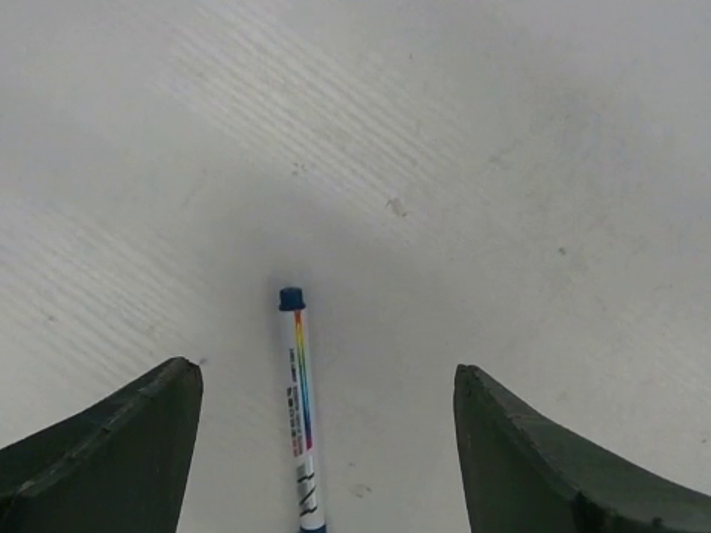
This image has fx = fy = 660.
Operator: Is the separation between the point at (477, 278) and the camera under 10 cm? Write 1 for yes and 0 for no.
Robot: 0
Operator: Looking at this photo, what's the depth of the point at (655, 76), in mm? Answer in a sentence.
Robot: From the lens, the point at (655, 76) is about 268 mm away.
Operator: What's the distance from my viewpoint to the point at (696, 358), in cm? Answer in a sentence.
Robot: The point at (696, 358) appears at a camera distance of 28.7 cm.
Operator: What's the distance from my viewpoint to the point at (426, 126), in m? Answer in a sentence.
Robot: The range from the camera to the point at (426, 126) is 0.259 m.
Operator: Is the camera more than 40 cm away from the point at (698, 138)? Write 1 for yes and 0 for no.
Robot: 0
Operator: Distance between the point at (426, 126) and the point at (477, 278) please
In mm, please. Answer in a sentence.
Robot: The straight-line distance between the point at (426, 126) and the point at (477, 278) is 65 mm.
